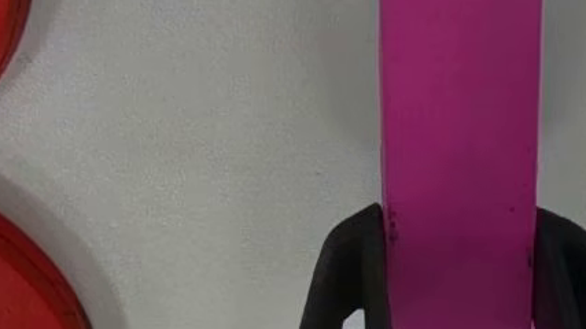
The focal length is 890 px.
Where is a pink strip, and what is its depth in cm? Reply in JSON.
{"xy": [460, 63], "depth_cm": 10.7}
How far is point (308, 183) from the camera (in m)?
0.13
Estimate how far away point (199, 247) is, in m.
0.14
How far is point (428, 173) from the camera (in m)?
0.11
